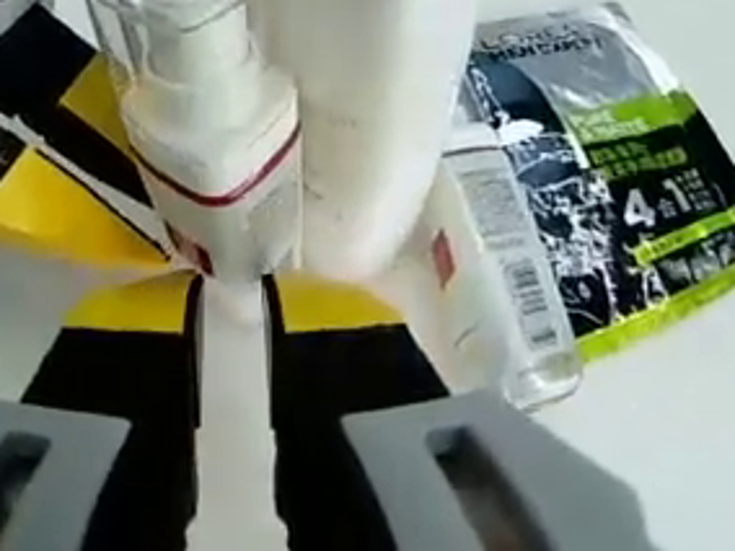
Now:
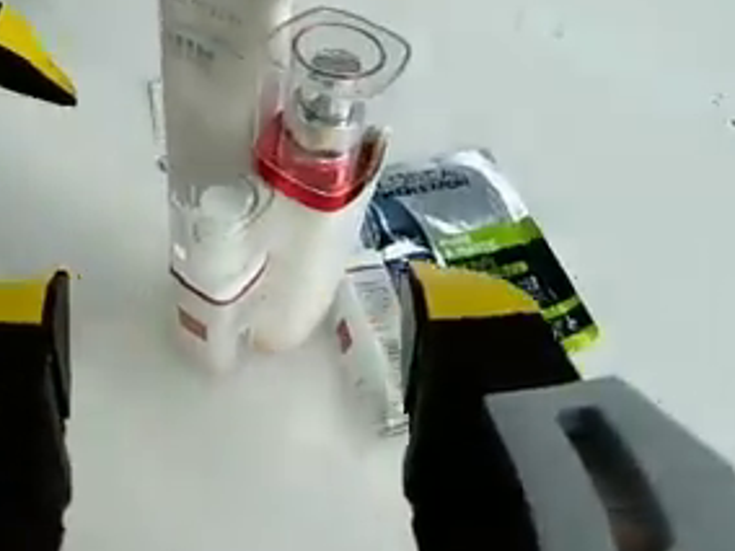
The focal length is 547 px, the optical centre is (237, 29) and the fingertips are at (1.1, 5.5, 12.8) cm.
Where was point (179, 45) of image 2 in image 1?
out of view
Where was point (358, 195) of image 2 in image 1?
out of view
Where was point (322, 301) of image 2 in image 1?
[411, 192]
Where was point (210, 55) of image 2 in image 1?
out of view
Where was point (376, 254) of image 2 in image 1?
[488, 132]
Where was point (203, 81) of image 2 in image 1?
out of view
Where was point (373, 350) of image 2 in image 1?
[488, 281]
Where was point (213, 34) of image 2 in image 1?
out of view
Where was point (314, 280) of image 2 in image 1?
[396, 132]
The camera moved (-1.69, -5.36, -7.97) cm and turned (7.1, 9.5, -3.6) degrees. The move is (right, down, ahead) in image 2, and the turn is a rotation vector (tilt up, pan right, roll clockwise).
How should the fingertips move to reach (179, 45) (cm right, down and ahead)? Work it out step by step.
In image 1: out of view, so can't triangulate
Depth by eye ≈ 19.3 cm
Right of the camera = (x - centre x) · depth / focal length = (179 - 237) · 19.3 / 547 = -2.0 cm
Down from the camera = (y - centre y) · depth / focal length = (45 - 29) · 19.3 / 547 = 0.6 cm
From the fingertips = (right, down, depth) - fingertips = (-2.0, 0.6, 19.3) - (1.1, 5.5, 12.8) = (-3.1, -4.9, 6.5) cm
Between the fingers? no
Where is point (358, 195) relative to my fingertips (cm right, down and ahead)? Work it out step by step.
In image 1: out of view, so can't triangulate
Depth by eye ≈ 16.7 cm
Right of the camera ≈ 3.9 cm
Down from the camera ≈ 5.3 cm
From the fingertips = (right, down, depth) - fingertips = (3.9, 5.3, 16.7) - (1.1, 5.5, 12.8) = (2.8, -0.2, 3.9) cm
Between the fingers? no
